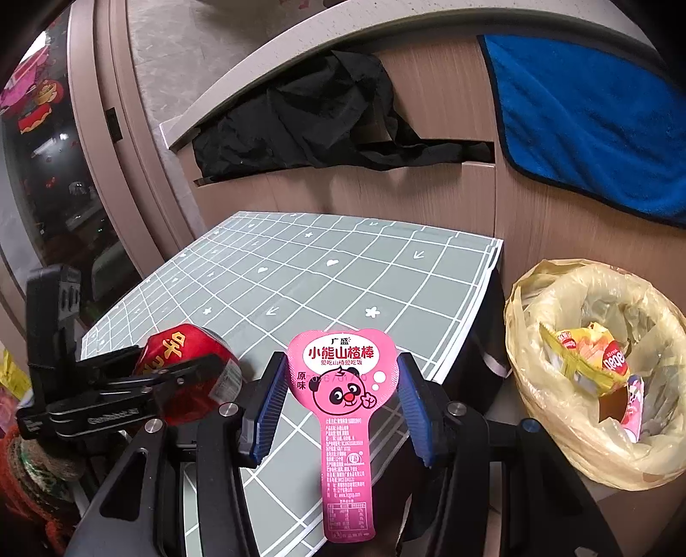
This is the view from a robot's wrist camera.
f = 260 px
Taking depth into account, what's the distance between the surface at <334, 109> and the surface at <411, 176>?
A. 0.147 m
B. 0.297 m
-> A. 0.147 m
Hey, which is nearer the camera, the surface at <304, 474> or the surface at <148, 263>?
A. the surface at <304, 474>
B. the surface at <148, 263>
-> A. the surface at <304, 474>
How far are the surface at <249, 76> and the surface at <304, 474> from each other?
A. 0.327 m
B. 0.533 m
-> B. 0.533 m
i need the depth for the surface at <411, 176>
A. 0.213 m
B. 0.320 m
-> B. 0.320 m
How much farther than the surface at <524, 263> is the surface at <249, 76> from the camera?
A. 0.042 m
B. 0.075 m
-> A. 0.042 m
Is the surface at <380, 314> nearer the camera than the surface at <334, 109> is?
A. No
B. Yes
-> B. Yes
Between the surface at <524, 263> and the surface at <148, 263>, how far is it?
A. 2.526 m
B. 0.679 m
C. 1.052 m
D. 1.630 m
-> C. 1.052 m
